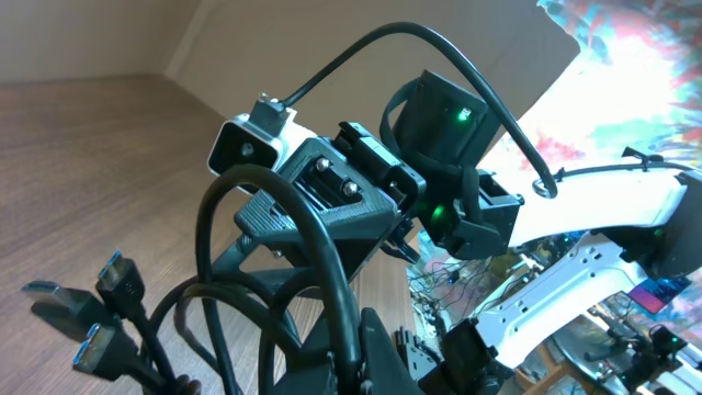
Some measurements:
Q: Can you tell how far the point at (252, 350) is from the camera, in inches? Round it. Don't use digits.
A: Seventeen inches.
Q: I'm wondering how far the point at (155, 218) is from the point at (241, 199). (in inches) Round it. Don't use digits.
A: Eight inches.
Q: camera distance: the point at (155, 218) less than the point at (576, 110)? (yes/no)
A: Yes.
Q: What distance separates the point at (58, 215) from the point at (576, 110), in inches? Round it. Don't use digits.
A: One hundred seven inches.
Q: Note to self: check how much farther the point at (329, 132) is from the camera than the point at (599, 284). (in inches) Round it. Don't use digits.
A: Twenty-one inches.
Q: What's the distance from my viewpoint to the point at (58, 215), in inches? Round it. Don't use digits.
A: Sixteen inches.
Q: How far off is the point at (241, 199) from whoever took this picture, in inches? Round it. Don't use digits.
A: Twenty-seven inches.
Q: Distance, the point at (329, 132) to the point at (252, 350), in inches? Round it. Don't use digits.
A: Twenty-four inches.
